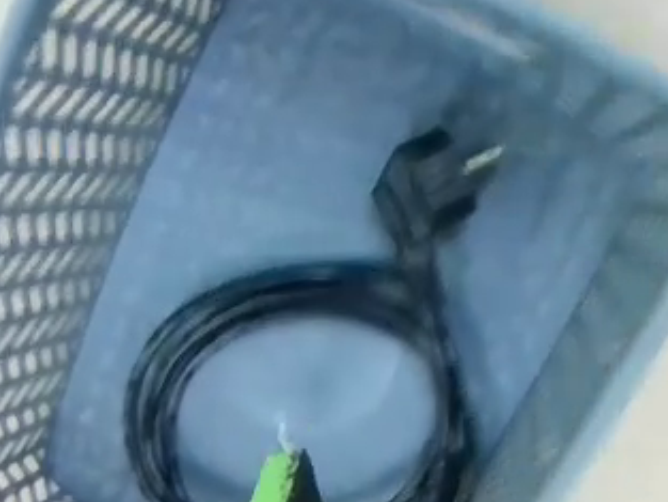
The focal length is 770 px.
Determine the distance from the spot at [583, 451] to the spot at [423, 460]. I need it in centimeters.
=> roughly 14.2 cm
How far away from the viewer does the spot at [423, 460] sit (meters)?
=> That's 0.332 m.
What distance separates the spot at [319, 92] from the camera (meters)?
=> Roughly 0.332 m.
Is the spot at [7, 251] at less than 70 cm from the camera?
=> Yes.
